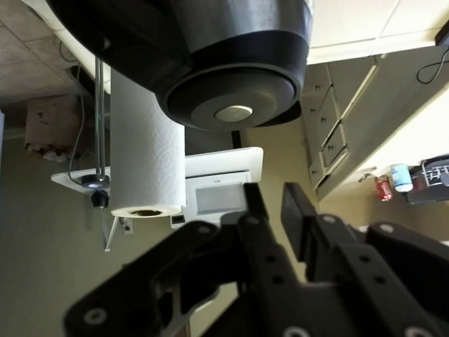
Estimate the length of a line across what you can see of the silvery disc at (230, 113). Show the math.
Actual size ≈ 2.8 cm
Endpoints: (214, 113), (251, 113)
Apparent size = 251 - 214 = 37 px
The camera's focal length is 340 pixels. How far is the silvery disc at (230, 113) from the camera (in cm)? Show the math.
Depth = focal length * actual size / apparent size = 340 * 2.8 / 37 = 25.7 cm
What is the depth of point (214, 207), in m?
2.206
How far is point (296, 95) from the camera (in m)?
0.252
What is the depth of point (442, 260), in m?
0.103
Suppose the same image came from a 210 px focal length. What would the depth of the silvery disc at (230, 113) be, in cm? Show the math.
Depth = focal length * actual size / apparent size = 210 * 2.8 / 37 = 15.9 cm
